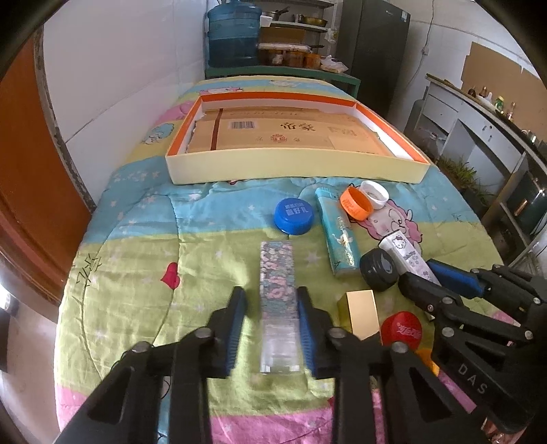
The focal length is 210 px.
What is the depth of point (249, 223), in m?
0.159
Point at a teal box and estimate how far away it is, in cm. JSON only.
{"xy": [337, 232], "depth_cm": 14.7}
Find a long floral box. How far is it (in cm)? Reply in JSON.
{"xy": [277, 273], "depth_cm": 12.6}
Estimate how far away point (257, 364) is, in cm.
10.1
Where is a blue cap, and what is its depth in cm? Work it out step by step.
Location: (293, 216)
Edges: (273, 214), (314, 218)
Span in the image = √((314 - 273)² + (218 - 214)²) = 41 px
Real span ≈ 3.1 cm
Distance = focal length × real span / span in the image = 210 × 3.1 / 41 = 15.9 cm
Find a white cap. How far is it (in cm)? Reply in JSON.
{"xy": [374, 193], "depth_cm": 19.0}
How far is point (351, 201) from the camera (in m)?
0.158
